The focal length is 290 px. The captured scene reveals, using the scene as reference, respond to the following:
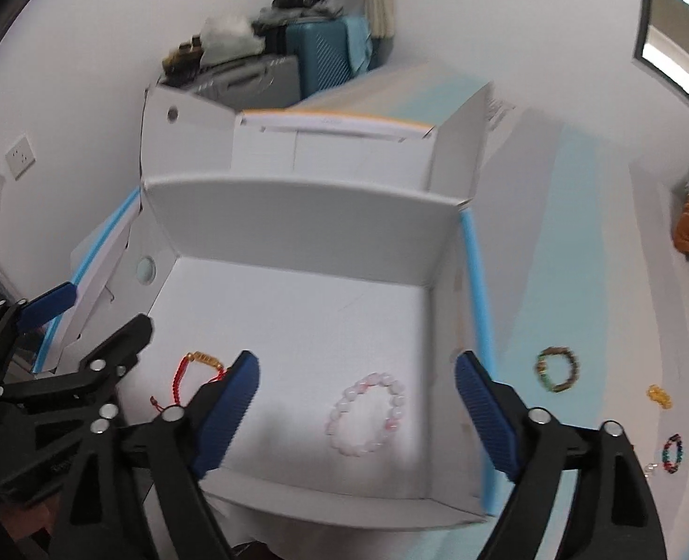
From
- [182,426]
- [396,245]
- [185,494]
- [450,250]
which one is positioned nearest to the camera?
[185,494]

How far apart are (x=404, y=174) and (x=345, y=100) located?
441 millimetres

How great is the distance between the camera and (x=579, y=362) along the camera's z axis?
24.6cm

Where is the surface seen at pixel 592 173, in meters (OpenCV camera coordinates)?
(0.693, -0.305, 0.548)

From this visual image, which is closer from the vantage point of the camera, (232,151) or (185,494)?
(185,494)

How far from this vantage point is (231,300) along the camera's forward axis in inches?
11.99

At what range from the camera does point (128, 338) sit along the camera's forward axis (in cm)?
11.1

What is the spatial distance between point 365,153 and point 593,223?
484mm

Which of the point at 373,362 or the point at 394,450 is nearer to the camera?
the point at 394,450

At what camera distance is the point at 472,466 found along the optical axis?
126mm

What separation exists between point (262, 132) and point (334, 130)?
0.12 meters

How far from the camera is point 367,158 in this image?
1.414 feet

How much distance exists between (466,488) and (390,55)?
1402 millimetres

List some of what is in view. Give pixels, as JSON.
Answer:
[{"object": "green-brown bead bracelet", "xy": [558, 370]}, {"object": "dark multicolour bead bracelet", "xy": [673, 452]}, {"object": "pink bead bracelet", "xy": [369, 418]}]

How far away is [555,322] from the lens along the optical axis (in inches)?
11.12

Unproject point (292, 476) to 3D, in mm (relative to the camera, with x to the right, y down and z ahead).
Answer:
(-46, 164, 199)

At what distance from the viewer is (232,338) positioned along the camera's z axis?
0.912 feet

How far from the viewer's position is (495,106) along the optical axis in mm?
727
